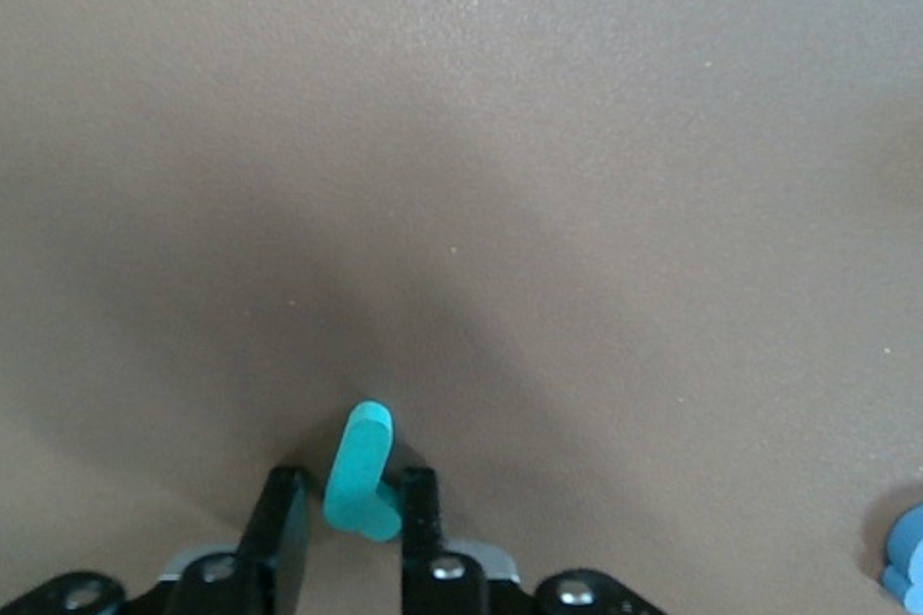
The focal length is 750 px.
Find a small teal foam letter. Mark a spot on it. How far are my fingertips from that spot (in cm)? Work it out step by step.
Where the fingertips would meet: pixel (354, 512), depth: about 16.4 cm
Small teal foam letter: pixel (365, 469), depth: about 14.4 cm
Ahead = object depth - fingertip depth = 14.4 - 16.4 = -2.0 cm
Right of the fingertips: about 0.3 cm
Down from the fingertips: about -1.6 cm
Distance = sqrt(ahead^2 + right^2 + down^2) = sqrt((-2.0)^2 + 0.3^2 + (-1.6)^2) = 2.6 cm
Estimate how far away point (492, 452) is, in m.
0.16
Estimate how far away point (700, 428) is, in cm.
15.7
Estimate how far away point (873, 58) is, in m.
0.14
